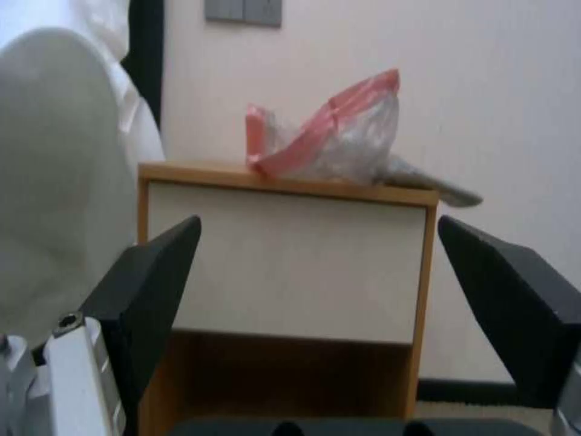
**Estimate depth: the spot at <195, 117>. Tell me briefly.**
Around 0.690m.

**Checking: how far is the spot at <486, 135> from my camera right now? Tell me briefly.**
0.715m, roughly.

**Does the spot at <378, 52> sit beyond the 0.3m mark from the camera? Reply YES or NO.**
YES

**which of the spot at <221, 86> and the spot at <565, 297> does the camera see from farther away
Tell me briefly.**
Farther: the spot at <221, 86>

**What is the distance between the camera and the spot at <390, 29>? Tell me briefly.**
0.685m from the camera.

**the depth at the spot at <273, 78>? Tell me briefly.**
About 0.687m from the camera.

